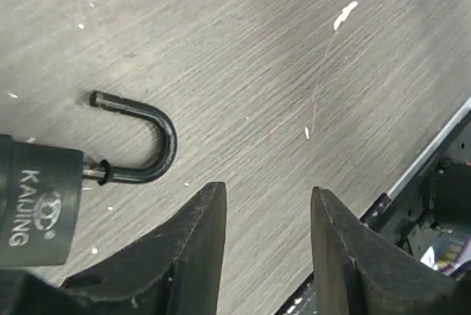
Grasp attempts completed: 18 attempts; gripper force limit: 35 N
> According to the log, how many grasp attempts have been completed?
18 attempts
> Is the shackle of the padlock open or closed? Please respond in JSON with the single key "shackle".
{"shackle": "open"}
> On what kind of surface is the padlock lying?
The padlock is lying on a greyish surface with a streaked, wood-like grain and scattered pale marks.
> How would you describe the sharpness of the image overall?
Somewhat soft and slightly blurry
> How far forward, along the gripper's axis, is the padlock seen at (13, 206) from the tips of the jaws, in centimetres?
About 1.6 centimetres
